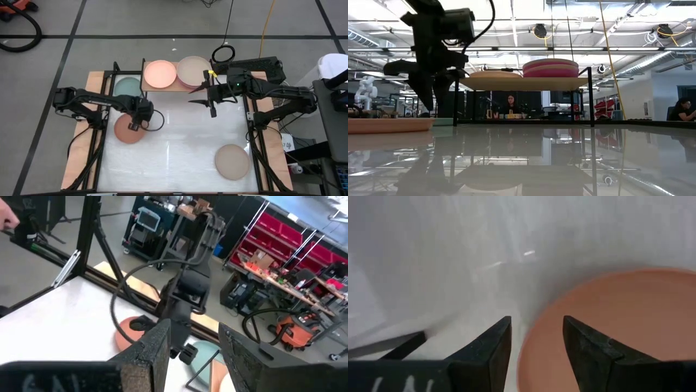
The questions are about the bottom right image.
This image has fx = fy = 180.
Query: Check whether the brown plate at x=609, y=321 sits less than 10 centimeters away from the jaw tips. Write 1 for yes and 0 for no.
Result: 1
